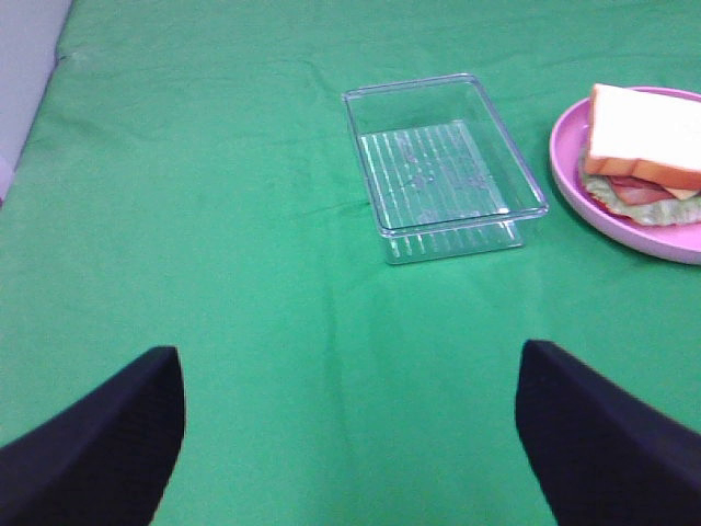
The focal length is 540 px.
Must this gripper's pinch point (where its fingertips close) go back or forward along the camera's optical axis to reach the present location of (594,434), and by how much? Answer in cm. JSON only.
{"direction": "back", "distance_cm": 3.1}

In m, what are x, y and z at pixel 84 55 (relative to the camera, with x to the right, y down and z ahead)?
(-0.329, -0.229, 0.681)

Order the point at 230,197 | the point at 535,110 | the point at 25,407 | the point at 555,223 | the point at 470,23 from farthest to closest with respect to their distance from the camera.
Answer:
the point at 470,23 → the point at 535,110 → the point at 230,197 → the point at 555,223 → the point at 25,407

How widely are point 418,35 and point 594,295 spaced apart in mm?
409

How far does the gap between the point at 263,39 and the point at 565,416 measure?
672mm

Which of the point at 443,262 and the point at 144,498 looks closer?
the point at 144,498

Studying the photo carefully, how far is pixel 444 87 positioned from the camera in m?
0.535

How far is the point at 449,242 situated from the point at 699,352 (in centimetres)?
19.0

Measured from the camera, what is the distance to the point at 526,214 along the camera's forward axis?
413mm

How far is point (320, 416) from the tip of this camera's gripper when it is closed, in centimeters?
25.9

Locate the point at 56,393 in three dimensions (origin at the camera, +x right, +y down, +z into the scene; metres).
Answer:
(-0.205, 0.109, 0.383)

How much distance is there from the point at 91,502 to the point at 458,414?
312 millimetres

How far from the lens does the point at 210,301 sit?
0.428 meters

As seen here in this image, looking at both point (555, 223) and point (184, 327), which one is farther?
point (555, 223)

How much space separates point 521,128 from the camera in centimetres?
55.3

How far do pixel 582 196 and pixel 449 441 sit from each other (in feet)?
0.757

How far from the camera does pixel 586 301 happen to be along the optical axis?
41.5cm

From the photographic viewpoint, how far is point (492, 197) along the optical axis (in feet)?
1.601

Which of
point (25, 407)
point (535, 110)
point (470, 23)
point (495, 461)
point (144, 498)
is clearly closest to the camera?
point (144, 498)

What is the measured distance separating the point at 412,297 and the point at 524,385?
1.006 feet

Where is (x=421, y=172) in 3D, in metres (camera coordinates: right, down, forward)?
(0.069, -0.063, 0.515)

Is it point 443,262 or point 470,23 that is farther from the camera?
point 470,23

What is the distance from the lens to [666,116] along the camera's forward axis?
472mm

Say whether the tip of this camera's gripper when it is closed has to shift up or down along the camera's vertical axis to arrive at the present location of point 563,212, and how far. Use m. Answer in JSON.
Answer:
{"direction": "up", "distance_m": 0.055}

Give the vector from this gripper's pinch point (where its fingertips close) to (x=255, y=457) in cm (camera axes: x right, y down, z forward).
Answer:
(-5.9, 10.8, 22.8)

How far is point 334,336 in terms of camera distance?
403mm

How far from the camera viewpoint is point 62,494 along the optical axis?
7.2cm
